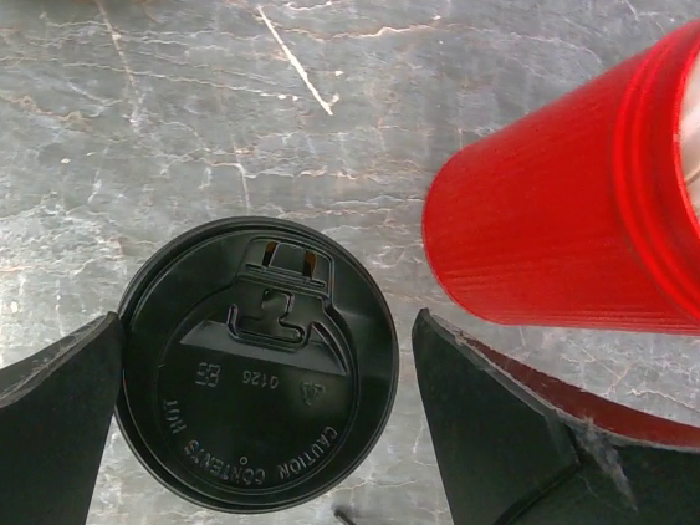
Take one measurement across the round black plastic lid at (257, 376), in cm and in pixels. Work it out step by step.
Actual size ≈ 8.3 cm
Edge pixels: (254, 512), (262, 218)
Size in pixels = √((262 - 254)² + (512 - 218)²) = 294 px
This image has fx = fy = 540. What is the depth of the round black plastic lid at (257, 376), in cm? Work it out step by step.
Distance from the camera = focal length × actual size / size in pixels = 540 × 8.3 / 294 = 15.2 cm
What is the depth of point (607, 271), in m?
0.179
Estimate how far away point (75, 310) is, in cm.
26.0
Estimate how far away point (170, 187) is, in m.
0.272
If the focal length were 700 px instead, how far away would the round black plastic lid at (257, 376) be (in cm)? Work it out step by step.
Distance from the camera = focal length × actual size / size in pixels = 700 × 8.3 / 294 = 19.8 cm
